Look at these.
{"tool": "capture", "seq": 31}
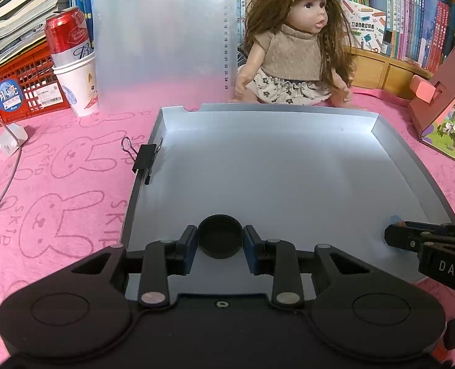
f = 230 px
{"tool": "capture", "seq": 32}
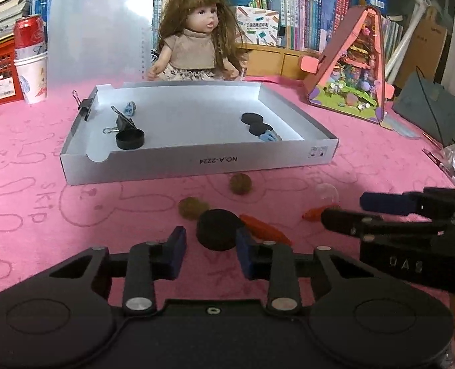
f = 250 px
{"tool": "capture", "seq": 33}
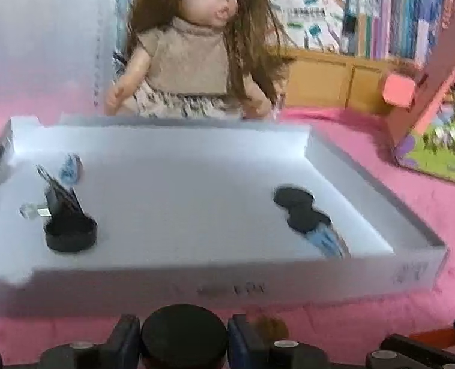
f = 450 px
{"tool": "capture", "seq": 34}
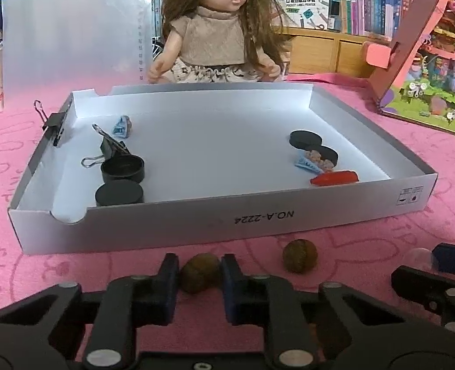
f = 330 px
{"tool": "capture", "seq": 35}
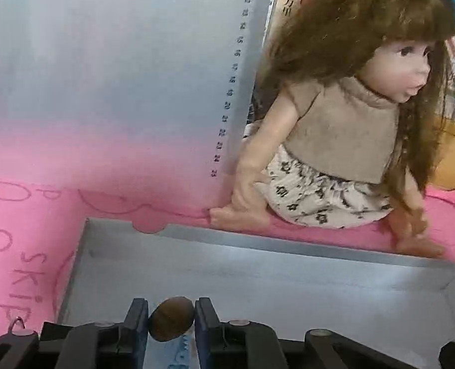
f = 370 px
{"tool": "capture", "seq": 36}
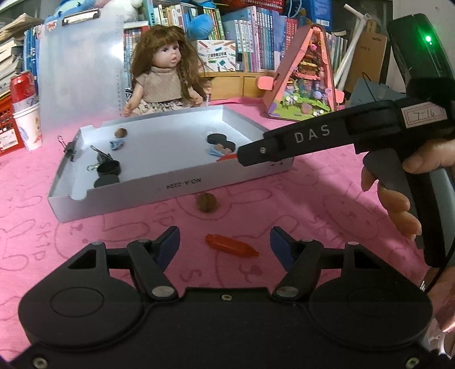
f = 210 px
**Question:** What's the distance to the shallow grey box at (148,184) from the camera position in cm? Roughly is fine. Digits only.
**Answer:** 20

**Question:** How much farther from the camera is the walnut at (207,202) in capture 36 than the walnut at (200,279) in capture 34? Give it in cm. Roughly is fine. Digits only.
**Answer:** 4

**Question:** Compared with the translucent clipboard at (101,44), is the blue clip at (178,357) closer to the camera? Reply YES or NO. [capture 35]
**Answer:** YES

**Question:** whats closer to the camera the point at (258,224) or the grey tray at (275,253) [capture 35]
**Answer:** grey tray at (275,253)

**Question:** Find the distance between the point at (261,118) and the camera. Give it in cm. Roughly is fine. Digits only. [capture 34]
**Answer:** 37

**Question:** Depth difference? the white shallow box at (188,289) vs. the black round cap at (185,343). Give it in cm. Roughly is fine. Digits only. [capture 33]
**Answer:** 10

